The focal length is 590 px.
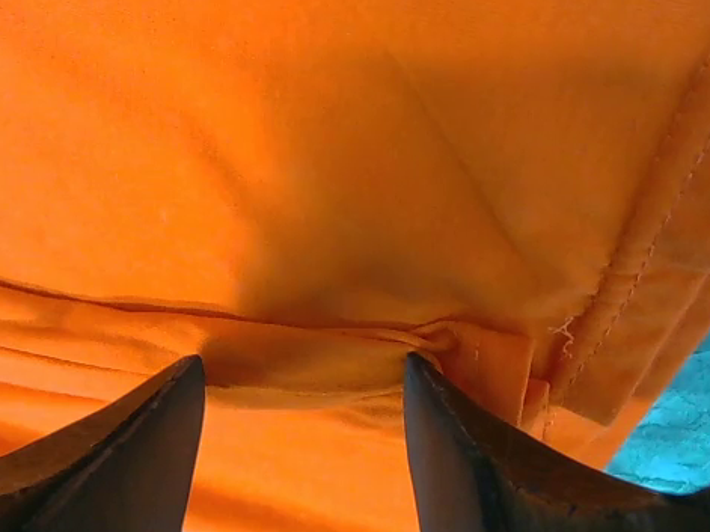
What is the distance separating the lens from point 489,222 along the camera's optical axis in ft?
0.383

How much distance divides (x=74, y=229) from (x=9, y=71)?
0.037 meters

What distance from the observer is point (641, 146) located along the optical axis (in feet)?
0.343

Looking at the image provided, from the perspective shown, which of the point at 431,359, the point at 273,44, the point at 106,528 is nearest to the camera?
the point at 106,528

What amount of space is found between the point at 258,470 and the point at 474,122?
13.1 cm

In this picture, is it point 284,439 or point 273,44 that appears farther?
point 284,439

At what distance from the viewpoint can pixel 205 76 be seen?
10.7 cm

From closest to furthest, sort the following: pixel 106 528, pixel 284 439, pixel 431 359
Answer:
1. pixel 106 528
2. pixel 431 359
3. pixel 284 439

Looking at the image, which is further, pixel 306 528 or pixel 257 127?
pixel 306 528

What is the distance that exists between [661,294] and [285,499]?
5.22 inches

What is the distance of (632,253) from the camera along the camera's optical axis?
11.5cm

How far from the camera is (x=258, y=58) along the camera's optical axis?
0.103m

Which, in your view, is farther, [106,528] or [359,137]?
[359,137]

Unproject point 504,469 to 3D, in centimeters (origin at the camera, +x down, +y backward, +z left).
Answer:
(2.7, -7.8, -2.0)

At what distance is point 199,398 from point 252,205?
0.166ft

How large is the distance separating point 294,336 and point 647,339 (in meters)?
0.076

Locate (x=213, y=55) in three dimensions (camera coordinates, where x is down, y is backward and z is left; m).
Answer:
(-0.037, -0.104, 0.025)

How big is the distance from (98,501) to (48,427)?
0.405 ft

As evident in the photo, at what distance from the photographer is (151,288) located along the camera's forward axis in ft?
0.466

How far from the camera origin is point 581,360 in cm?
13.0

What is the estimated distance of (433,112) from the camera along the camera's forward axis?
0.106 m

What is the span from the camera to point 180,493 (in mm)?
121

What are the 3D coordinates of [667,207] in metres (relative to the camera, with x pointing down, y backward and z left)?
(-0.010, -0.109, -0.055)
